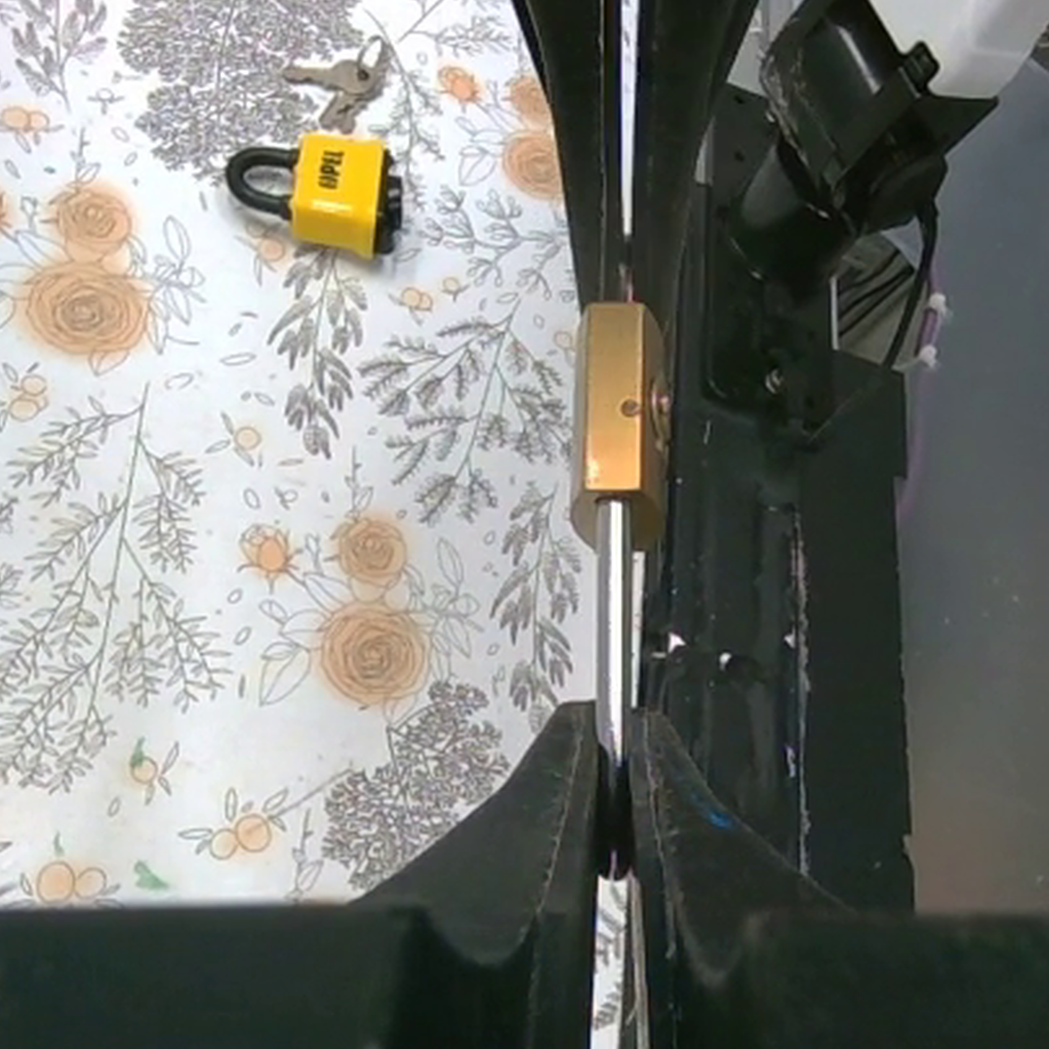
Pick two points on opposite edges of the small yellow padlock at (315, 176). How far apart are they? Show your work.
Physical size ≈ 4.5 cm
Edges: (306, 241), (322, 134)
Size in the image = sqrt((322 - 306)^2 + (241 - 134)^2) = 108 px
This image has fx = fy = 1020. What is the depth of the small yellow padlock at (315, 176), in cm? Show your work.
Distance from the camera = focal length * physical size / size in the image = 1020 * 4.5 / 108 = 42.5 cm
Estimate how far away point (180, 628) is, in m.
0.36
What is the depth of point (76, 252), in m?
0.39
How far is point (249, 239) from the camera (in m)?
0.42
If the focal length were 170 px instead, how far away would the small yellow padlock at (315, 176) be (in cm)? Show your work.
Distance from the camera = focal length * physical size / size in the image = 170 * 4.5 / 108 = 7.1 cm
